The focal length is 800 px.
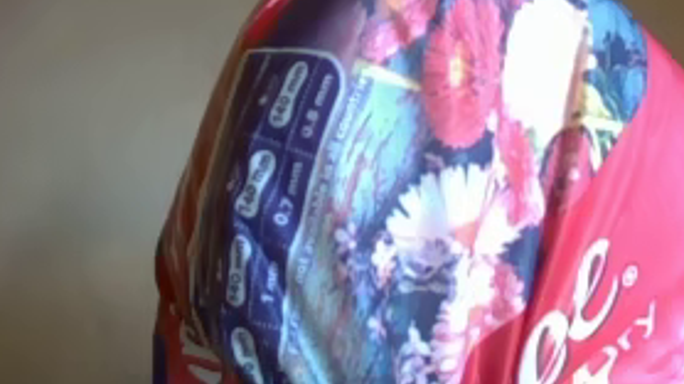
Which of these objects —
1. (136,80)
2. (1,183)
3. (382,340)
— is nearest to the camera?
(382,340)

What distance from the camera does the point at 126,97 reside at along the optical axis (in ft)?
1.339

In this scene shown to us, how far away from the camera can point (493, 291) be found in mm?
77

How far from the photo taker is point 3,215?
38.3 cm

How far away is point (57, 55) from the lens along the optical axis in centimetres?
39.9

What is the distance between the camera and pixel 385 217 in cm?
7.5

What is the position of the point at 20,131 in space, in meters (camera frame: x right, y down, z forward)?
(-0.151, -0.029, 0.389)

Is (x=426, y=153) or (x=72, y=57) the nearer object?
(x=426, y=153)

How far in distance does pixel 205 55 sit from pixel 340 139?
36.2 cm

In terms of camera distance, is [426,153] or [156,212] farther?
[156,212]

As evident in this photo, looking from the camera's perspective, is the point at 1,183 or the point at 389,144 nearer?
the point at 389,144

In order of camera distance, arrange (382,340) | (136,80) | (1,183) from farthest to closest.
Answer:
(136,80)
(1,183)
(382,340)

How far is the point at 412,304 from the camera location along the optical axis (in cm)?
7.5

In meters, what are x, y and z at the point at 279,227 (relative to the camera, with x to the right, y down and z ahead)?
(-0.006, 0.003, 0.076)

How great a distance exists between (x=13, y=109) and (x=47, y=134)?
19mm

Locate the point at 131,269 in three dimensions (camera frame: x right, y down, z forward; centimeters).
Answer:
(-10.2, 3.8, 39.9)

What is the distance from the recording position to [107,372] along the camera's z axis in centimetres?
39.0

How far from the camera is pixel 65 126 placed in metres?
0.397

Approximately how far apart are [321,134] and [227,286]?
0.017 meters

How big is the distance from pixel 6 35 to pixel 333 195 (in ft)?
1.191

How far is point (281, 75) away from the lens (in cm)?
7.9

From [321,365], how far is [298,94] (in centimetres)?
2.6

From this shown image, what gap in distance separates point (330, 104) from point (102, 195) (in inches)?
13.50
